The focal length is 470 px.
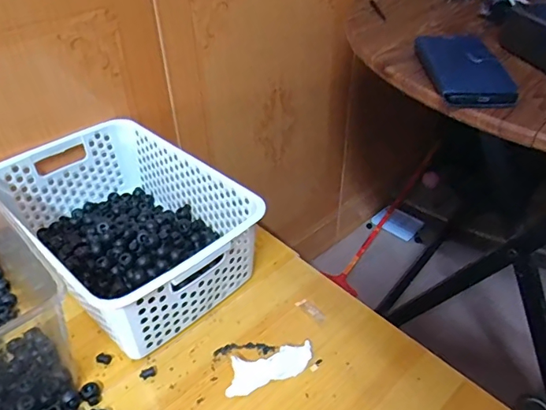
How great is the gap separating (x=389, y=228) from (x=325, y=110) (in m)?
0.559

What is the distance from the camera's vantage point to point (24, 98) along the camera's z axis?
23.37 inches

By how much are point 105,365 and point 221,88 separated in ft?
1.517

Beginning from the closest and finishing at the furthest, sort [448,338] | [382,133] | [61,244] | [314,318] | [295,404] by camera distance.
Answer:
[295,404], [314,318], [61,244], [448,338], [382,133]

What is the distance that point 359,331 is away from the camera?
1.708 feet

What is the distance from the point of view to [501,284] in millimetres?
1182

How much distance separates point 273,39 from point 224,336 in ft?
1.695

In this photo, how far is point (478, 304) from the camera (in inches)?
47.16

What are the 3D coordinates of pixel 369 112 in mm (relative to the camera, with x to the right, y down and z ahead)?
(278, -265, 1326)

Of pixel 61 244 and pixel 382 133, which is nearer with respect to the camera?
pixel 61 244

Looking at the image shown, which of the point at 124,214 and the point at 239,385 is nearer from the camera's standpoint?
the point at 239,385

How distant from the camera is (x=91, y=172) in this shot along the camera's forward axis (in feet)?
2.231

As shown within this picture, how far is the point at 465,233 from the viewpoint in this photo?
1.353 meters

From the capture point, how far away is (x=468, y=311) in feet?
3.891

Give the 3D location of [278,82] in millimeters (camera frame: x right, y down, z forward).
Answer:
(11, -223, 852)

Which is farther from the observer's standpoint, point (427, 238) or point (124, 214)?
point (427, 238)

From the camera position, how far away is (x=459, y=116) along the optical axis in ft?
1.554

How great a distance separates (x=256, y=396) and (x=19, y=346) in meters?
0.257

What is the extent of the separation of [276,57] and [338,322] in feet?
1.626

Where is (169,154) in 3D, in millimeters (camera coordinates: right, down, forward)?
(-138, -67, 632)

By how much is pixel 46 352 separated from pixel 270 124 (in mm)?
551

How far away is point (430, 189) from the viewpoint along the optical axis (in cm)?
141.9

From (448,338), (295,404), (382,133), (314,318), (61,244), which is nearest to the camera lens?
(295,404)
